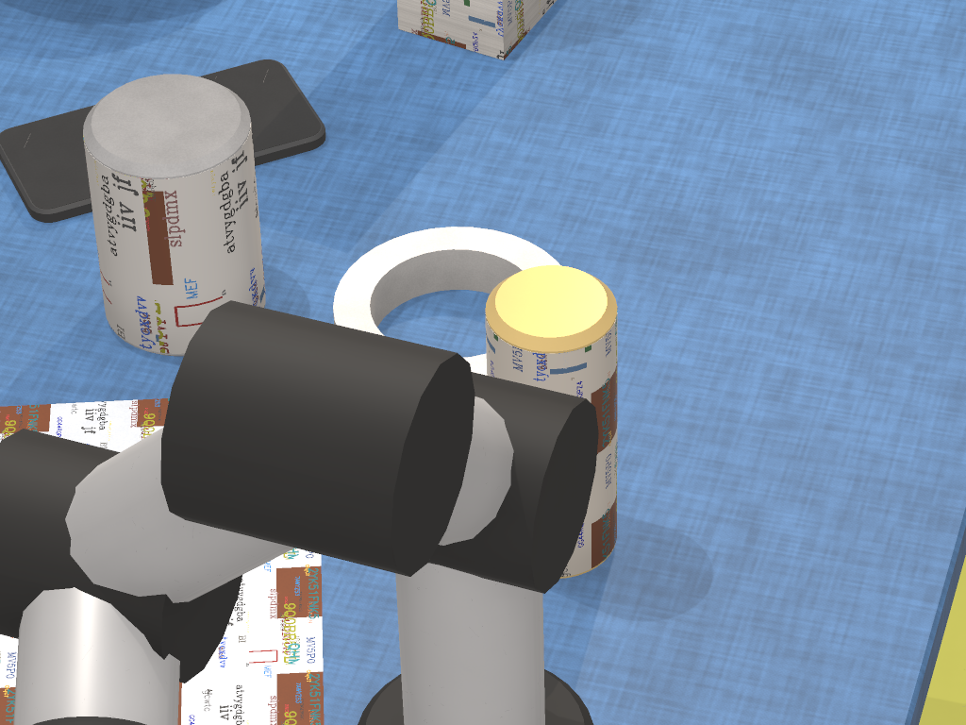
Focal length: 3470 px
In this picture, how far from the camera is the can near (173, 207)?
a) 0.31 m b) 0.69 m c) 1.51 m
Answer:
c
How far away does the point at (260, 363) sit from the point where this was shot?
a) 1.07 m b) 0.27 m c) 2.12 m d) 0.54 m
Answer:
a
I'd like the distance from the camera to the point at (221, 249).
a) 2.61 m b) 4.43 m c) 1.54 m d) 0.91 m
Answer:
c
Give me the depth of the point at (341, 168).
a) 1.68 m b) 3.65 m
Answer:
a
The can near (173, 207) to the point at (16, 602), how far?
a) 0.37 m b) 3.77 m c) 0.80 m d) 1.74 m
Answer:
a
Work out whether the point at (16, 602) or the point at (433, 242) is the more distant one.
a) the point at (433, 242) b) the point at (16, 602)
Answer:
a
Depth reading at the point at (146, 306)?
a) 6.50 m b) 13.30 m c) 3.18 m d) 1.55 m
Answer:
d
